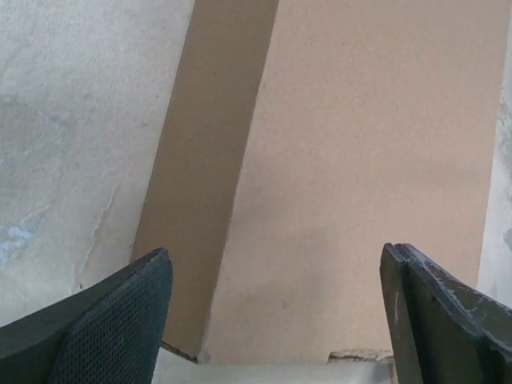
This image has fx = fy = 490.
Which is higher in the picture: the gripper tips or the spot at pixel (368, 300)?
The gripper tips
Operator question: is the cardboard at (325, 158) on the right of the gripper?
Yes
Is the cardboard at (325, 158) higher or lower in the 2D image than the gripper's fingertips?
Higher
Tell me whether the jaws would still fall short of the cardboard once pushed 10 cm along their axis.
No
